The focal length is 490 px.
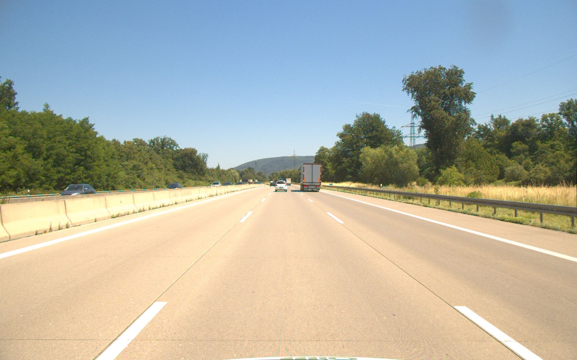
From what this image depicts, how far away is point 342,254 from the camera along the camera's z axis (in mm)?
10112

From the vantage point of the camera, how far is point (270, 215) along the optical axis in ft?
67.8

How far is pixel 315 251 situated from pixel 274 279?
9.62 feet

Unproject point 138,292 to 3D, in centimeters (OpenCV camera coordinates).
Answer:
(-212, 151, 664)

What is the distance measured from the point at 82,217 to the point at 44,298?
426 inches

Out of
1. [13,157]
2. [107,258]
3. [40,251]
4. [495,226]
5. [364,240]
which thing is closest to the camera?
[107,258]

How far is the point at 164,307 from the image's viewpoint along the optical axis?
229 inches

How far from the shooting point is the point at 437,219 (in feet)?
64.1

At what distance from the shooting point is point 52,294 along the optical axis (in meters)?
6.52

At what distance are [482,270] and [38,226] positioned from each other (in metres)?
11.4

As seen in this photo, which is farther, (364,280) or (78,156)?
(78,156)

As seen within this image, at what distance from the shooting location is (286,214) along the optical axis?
71.5 feet

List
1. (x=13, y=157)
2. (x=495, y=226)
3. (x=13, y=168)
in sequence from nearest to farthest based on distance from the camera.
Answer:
(x=495, y=226) → (x=13, y=157) → (x=13, y=168)

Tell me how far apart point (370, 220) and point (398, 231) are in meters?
4.25

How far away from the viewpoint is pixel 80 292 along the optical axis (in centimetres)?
650

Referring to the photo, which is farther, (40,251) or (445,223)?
(445,223)

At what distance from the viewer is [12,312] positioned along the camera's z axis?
5593 mm

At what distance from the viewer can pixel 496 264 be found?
29.8 ft

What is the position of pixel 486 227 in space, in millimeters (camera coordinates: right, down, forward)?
(6480, 1622, 16316)

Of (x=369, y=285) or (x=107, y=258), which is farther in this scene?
(x=107, y=258)

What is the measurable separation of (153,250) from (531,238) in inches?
389

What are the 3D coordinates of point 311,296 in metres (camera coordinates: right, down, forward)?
(0.24, 1.51, 6.43)

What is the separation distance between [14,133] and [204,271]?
57849 millimetres
